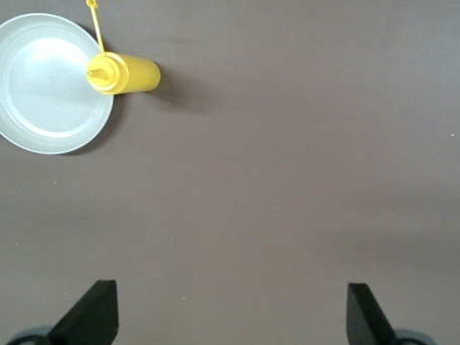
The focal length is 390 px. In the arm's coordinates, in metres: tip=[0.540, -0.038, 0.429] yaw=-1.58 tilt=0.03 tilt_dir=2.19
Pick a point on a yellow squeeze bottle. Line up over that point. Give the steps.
Yellow squeeze bottle: pixel (113, 73)
Spot straight below the gripper: (257, 151)
Error right in the picture ≈ -0.151 m
Error up in the picture ≈ 0.109 m
Picture right, in the arm's axes = (cos(yaw), sin(yaw)) = (cos(-1.58), sin(-1.58)) = (-0.009, -1.000)
Picture up, in the arm's axes = (-sin(yaw), cos(yaw)) = (1.000, -0.009)
Move = error right × picture right + error up × picture up = -0.151 × (-0.009, -1.000) + 0.109 × (1.000, -0.009) = (0.110, 0.150) m
Target = tip + move = (0.540, -0.038) + (0.110, 0.150) = (0.650, 0.112) m
Distance to move = √(0.110² + 0.150²) = 0.186 m
Lined up already (within 0.02 m)? 0.186 ≥ 0.02, so no
